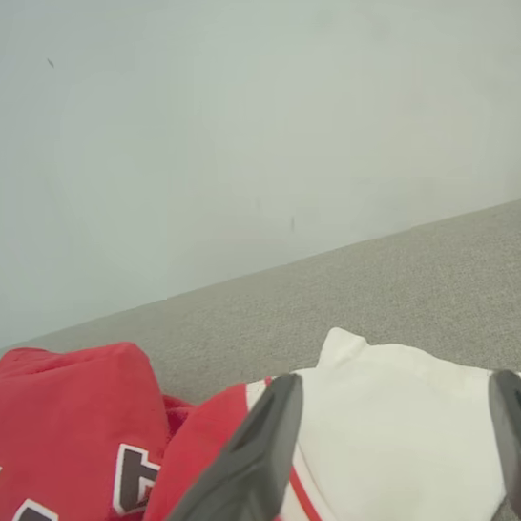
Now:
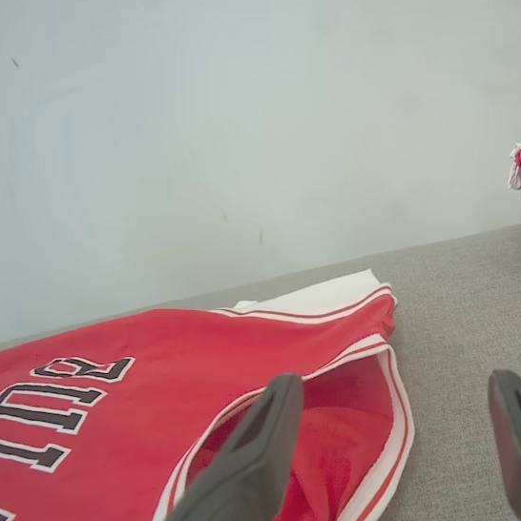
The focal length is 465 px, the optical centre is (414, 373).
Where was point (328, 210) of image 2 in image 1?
[358, 188]
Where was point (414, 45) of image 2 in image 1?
[439, 13]
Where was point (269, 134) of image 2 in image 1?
[297, 114]
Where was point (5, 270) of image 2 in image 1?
[48, 264]
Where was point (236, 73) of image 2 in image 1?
[262, 55]
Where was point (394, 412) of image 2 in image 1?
moved
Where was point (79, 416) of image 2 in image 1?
moved
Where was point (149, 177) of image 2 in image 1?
[182, 165]
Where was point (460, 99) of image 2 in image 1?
[487, 66]
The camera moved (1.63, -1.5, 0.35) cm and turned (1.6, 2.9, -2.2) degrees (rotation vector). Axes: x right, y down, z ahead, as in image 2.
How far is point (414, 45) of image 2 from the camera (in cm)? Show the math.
Same point in image 1: (439, 13)
Lens distortion: too large to triangulate
Depth ≈ 49.6 cm
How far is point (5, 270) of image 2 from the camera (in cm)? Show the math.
Same point in image 1: (48, 264)
Lens distortion: too large to triangulate
Depth ≈ 58.3 cm
